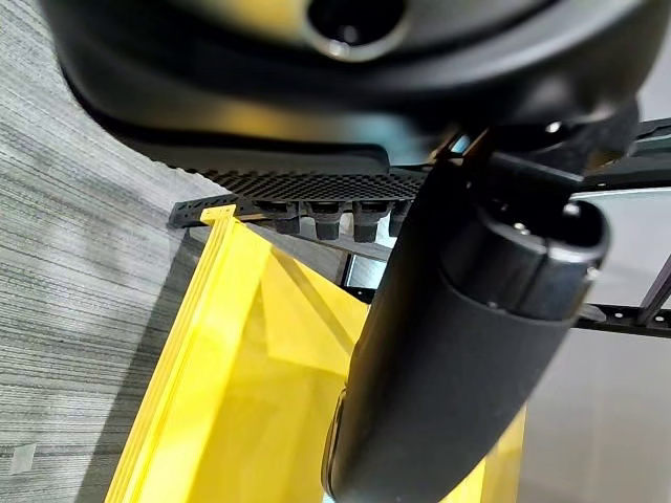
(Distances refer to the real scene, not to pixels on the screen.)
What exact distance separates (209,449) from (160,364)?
15.5cm

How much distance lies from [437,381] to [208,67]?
72 mm

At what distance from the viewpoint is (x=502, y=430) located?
76 millimetres

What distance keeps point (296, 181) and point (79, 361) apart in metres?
0.62

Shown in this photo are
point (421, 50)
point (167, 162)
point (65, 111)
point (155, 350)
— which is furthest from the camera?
point (155, 350)

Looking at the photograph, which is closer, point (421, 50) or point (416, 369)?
point (421, 50)

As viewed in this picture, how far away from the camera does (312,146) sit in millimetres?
58

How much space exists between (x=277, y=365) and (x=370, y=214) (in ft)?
1.71

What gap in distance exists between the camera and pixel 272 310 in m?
0.59

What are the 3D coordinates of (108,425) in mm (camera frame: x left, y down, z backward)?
(413, 278, -539)

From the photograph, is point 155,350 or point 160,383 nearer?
point 160,383

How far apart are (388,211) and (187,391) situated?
462 mm

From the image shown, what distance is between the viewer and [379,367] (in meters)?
0.08

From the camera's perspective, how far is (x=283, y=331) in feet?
2.00

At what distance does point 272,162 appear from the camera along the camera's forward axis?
6.4 cm

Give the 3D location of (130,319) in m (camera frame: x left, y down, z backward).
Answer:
(0.389, 0.099, -0.561)

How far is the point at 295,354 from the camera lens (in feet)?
2.09

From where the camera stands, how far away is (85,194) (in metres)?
0.50

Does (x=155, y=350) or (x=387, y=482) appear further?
(x=155, y=350)

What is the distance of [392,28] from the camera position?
0.04 meters

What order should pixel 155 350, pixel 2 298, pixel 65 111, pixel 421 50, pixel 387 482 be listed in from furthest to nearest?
1. pixel 155 350
2. pixel 65 111
3. pixel 2 298
4. pixel 387 482
5. pixel 421 50

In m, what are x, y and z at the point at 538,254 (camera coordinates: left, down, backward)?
(-0.030, -0.001, -0.051)

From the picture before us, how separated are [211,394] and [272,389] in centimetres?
12.3
